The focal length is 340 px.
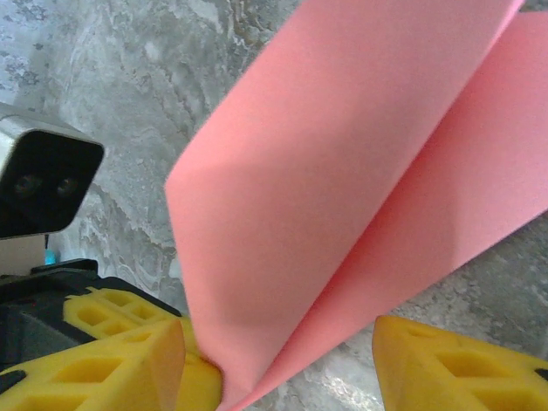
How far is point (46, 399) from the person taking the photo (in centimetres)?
5.8

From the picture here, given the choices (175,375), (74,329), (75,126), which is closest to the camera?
(175,375)

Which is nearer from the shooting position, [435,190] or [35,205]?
[435,190]

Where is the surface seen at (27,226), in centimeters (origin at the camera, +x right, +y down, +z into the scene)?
(-9.1, 0.8, 12.6)

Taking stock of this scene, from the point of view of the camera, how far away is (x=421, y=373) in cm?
6.5

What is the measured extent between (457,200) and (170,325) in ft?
0.278

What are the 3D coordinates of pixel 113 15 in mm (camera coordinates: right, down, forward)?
(-170, -201, 356)

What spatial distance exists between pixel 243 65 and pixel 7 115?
4.47 inches

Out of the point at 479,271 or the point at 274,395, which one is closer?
the point at 479,271

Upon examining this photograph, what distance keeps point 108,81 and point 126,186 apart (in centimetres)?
13.3

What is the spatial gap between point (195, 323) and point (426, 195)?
8.5 cm

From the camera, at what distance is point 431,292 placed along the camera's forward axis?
10.7 centimetres

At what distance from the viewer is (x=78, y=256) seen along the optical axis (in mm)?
379

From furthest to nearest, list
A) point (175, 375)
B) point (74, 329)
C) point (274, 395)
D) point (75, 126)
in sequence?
point (75, 126), point (274, 395), point (74, 329), point (175, 375)

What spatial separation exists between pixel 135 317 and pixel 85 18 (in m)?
0.455

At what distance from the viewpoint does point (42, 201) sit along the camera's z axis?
12.6 centimetres

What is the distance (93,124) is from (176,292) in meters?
0.252

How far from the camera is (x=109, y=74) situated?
34.9 cm

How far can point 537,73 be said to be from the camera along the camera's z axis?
0.285 ft

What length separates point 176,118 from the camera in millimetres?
236

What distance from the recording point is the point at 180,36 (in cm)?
24.2

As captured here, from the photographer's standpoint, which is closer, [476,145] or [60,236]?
[476,145]

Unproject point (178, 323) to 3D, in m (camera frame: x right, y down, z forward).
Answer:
(-0.025, 0.031, 0.089)
